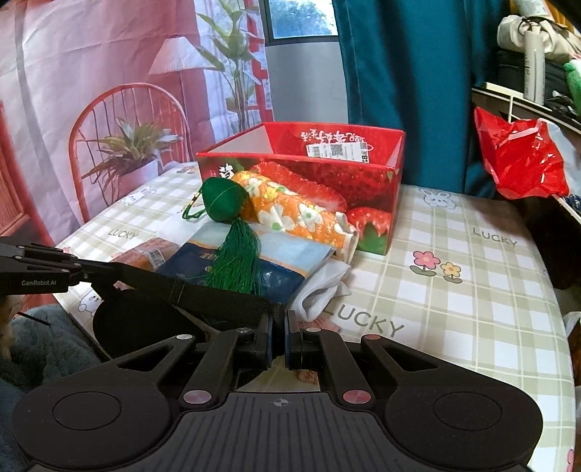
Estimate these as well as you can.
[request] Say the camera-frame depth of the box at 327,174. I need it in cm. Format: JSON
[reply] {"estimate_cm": 32.1}
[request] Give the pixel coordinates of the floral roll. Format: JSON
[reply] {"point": [290, 214]}
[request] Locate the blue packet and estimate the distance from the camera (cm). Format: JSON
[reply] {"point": [281, 277], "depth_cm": 23.9}
